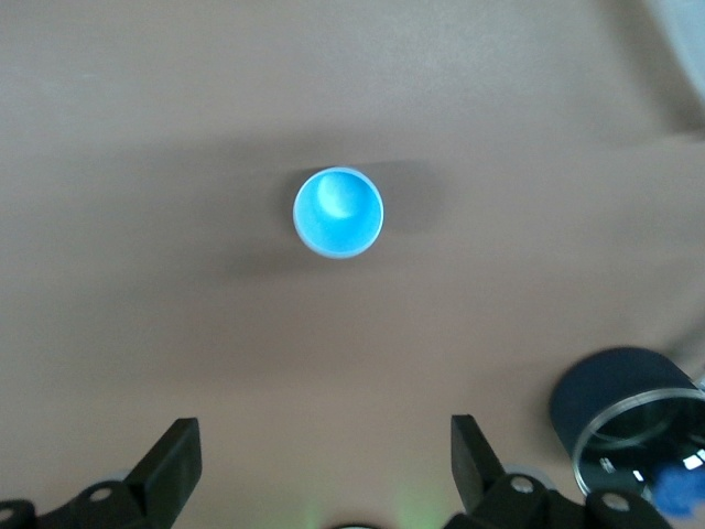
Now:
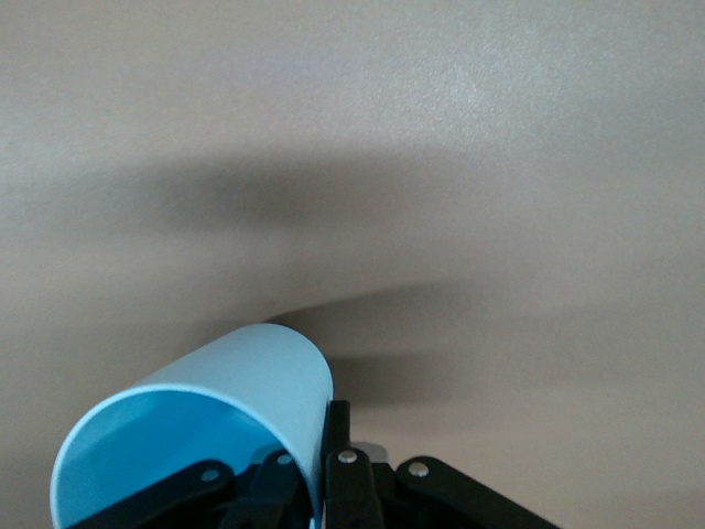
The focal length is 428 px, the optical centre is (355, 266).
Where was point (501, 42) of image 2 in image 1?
[452, 38]
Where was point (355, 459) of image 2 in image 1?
on the gripper
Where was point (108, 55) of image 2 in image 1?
[287, 34]
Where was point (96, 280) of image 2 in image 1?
[266, 137]
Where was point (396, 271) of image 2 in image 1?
[403, 138]
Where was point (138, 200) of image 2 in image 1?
[291, 99]
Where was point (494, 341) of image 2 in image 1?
[445, 173]
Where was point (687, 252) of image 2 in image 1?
[529, 134]
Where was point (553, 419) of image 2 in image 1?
[471, 214]
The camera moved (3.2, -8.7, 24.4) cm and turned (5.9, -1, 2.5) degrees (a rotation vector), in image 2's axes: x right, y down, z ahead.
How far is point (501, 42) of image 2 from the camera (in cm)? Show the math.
Same point in image 1: (452, 38)
Lens distortion: small
Corrected for the turn = (452, 38) rotated by (-5.9, 1, -2.5) degrees = (446, 87)
Disparity in x = 446 - 501 = -55 px
Pixels from centre = 446 - 355 = 91 px
Depth = (focal length × move right - pixels from centre × move ahead) / disparity = (428 × 3.2 - 91 × 24.4) / (-55) = (1369.6 - 2220.4) / (-55) = -850.8 / (-55) = 15.5 cm
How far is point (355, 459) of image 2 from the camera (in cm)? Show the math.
Same point in image 1: it moves with the camera, so can't triangulate
Depth by eye ≈ 11.6 cm
